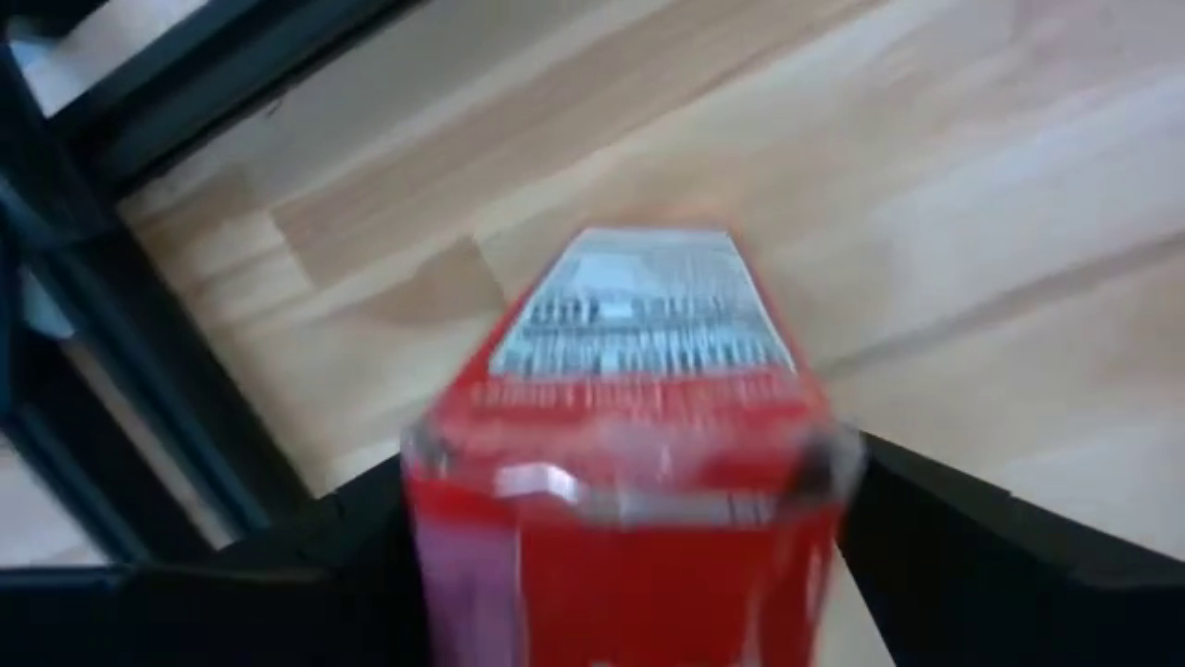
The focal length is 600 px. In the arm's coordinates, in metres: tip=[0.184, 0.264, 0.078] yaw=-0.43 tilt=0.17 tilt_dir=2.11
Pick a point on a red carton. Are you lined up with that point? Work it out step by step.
Red carton: at (630, 462)
Spot straight below the gripper: (653, 443)
Offset right in the picture ≈ 0.001 m
Offset up in the picture ≈ 0.021 m, ignoring height (the point only appears below the landing spot because of the viewpoint)
Picture right, in the arm's axes = (cos(yaw), sin(yaw)) = (cos(-0.43), sin(-0.43)) = (0.909, -0.417)
Picture up, in the arm's axes = (-sin(yaw), cos(yaw)) = (0.417, 0.909)
Move = offset right · picture right + offset up · picture up = 0.001 · (0.909, -0.417) + 0.021 · (0.417, 0.909) = (0.010, 0.019) m
Goal = tip + move = (0.184, 0.264) + (0.010, 0.019) = (0.194, 0.283) m
Distance to move = √(0.010² + 0.019²) = 0.021 m
Lined up (within 0.02 m)? 0.021 ≥ 0.02, so no
